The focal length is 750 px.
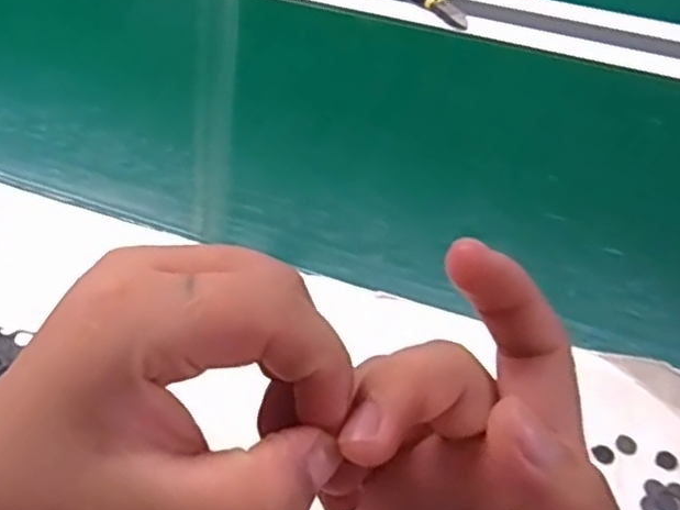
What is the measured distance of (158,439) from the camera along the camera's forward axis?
6.61 inches

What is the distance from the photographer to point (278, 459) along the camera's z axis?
16.5cm

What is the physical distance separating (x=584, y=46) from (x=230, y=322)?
2.382ft

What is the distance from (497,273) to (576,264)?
0.39 meters

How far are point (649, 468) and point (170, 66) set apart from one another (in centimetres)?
71.0

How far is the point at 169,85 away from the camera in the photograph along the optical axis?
92.4cm

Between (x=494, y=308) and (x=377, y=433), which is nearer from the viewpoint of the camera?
(x=377, y=433)

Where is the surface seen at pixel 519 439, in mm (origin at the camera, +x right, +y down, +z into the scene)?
(36, 37, 164)

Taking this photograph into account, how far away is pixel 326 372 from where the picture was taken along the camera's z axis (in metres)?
0.17

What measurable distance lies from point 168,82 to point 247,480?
83.2 cm

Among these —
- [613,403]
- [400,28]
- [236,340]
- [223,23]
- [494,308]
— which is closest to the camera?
[236,340]

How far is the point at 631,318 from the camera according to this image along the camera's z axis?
1.715 ft

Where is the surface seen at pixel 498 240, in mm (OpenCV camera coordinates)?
(113, -12, 562)

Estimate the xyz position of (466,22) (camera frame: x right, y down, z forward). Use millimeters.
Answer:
(131, -246, 787)

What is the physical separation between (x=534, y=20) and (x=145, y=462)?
0.77 metres

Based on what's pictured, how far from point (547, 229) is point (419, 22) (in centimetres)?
31.3

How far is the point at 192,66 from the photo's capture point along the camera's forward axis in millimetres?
902

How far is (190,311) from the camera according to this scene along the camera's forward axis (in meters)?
0.16

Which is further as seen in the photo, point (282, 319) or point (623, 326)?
point (623, 326)

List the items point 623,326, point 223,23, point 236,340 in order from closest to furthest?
point 236,340, point 623,326, point 223,23

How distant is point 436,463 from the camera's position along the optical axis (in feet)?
0.68

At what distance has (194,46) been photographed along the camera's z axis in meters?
0.90

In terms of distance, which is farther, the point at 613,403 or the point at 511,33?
the point at 511,33
